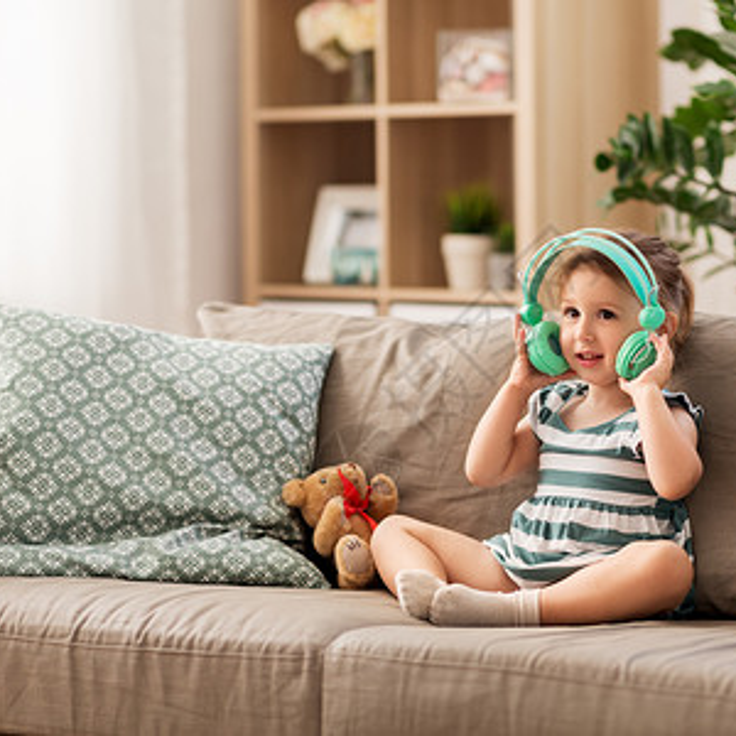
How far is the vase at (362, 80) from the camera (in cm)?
414.5
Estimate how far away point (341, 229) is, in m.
4.160
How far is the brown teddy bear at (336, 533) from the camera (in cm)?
248.0
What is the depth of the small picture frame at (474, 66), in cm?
386.3
